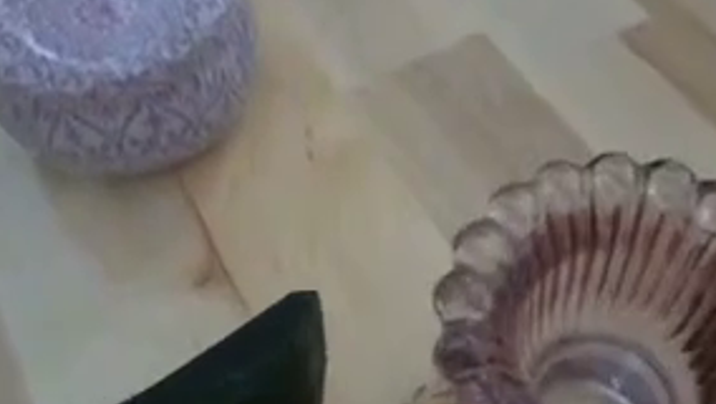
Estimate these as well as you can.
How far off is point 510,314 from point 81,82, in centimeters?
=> 11.5 centimeters
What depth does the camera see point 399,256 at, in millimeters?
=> 186 millimeters
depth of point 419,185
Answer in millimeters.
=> 196 millimeters
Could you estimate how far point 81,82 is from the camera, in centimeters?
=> 16.6 centimeters
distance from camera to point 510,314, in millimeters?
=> 80 millimeters
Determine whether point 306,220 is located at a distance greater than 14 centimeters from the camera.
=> yes
